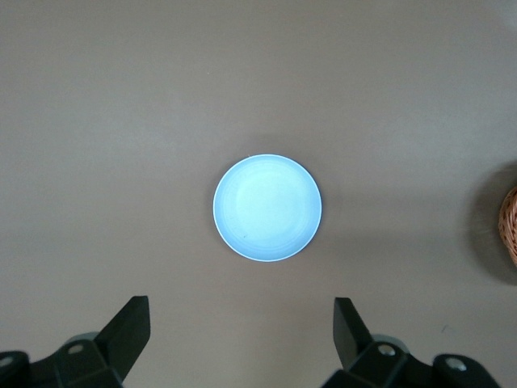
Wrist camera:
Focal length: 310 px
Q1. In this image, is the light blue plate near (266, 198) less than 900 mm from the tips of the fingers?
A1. Yes

